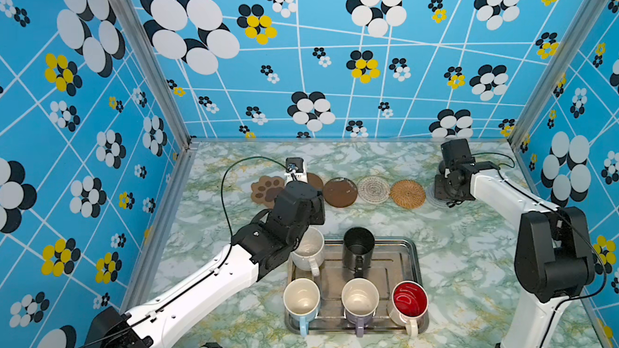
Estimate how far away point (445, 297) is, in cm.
88.4
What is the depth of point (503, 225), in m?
1.010
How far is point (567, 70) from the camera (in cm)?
99.7
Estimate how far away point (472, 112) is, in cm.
118.4
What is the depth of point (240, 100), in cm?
114.3
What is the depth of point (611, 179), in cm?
85.0
